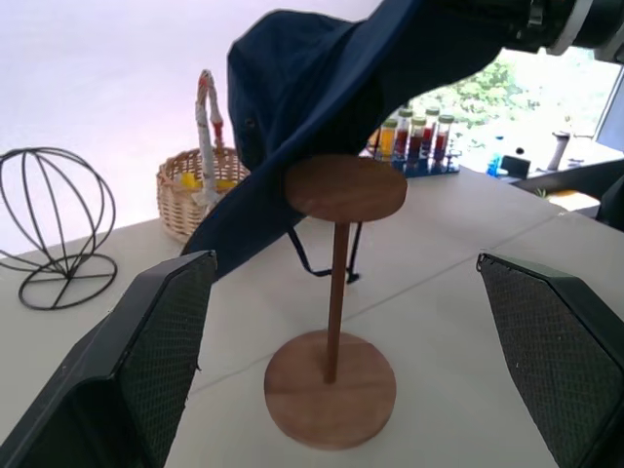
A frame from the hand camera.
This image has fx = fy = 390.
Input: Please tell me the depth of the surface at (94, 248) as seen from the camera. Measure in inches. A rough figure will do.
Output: Estimated at 23 inches.
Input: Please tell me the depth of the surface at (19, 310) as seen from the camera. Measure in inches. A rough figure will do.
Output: Estimated at 19 inches.
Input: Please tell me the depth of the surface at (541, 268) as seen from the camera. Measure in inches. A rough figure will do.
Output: Estimated at 3 inches.
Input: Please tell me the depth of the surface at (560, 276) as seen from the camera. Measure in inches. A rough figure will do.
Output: Estimated at 3 inches.
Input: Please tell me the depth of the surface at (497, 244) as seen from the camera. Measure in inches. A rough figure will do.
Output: Estimated at 25 inches.
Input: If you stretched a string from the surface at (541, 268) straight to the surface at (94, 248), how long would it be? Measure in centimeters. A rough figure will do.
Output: 63 centimeters
